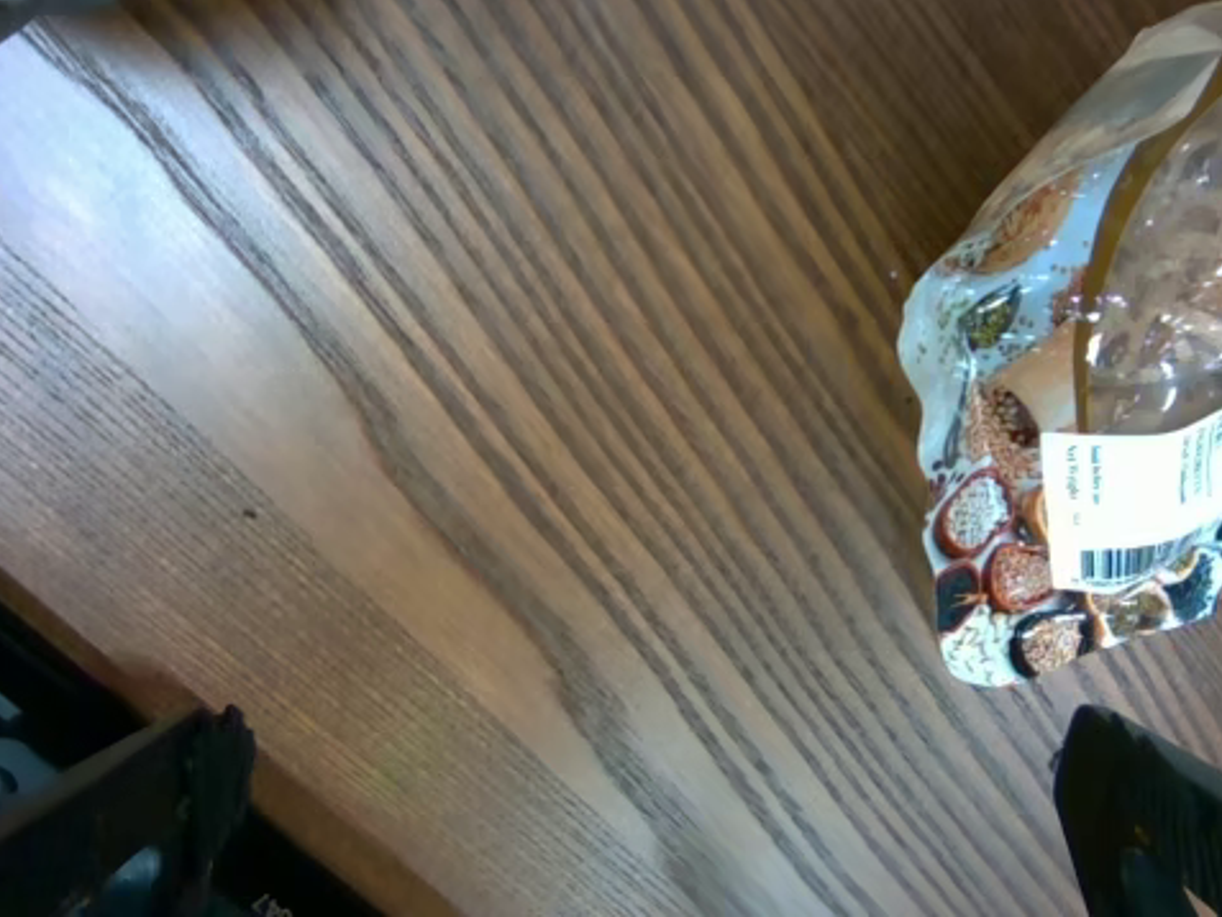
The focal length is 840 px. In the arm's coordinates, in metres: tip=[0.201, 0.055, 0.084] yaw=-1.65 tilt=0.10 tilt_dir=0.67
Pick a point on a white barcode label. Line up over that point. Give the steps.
White barcode label: pixel (1141, 490)
Going straight down, the gripper lands at: (674, 441)
Error right in the picture ≈ 0.089 m
Error up in the picture ≈ 0.004 m
Picture right, in the arm's axes = (cos(yaw), sin(yaw)) = (cos(-1.65), sin(-1.65)) = (-0.079, -0.997)
Picture up, in the arm's axes = (-sin(yaw), cos(yaw)) = (0.997, -0.079)
Move = error right × picture right + error up × picture up = 0.089 × (-0.079, -0.997) + 0.004 × (0.997, -0.079) = (-0.003, -0.089) m
New position = tip + move = (0.201, 0.055) + (-0.003, -0.089) = (0.198, -0.034) m
Length of the move = √((-0.003)² + (-0.089)²) = 0.089 m
Lined up before moving (within 0.02 m)? 0.089 ≥ 0.02, so no
